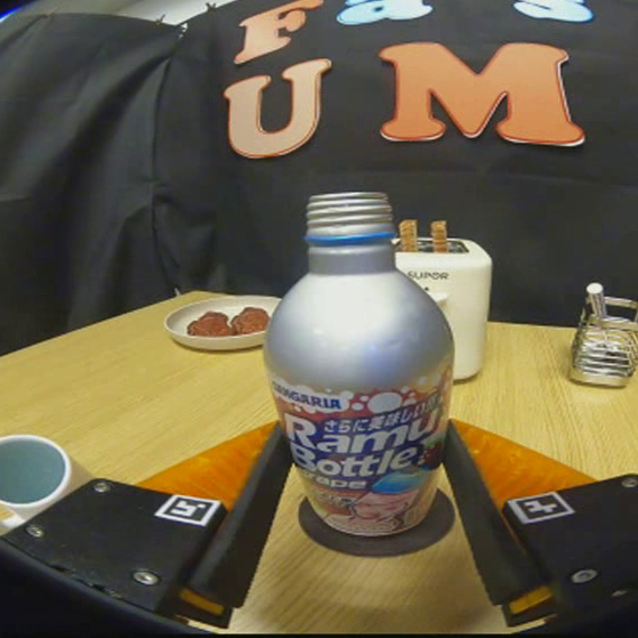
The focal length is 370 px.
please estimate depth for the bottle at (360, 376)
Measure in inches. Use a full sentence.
In this image, the depth of the bottle at (360, 376) is roughly 4.0 inches.
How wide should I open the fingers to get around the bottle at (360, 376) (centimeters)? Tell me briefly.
Width-wise, the bottle at (360, 376) comes in at 5.9 centimeters.
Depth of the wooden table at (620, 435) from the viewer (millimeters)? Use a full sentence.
From the lens, the wooden table at (620, 435) is about 262 millimeters away.
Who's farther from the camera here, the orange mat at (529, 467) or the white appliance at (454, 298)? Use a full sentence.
Between the orange mat at (529, 467) and the white appliance at (454, 298), the greater distance from the camera belongs to the white appliance.
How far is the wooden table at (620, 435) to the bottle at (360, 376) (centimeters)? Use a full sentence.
A string stretched from the wooden table at (620, 435) to the bottle at (360, 376) would measure 31.6 centimeters.
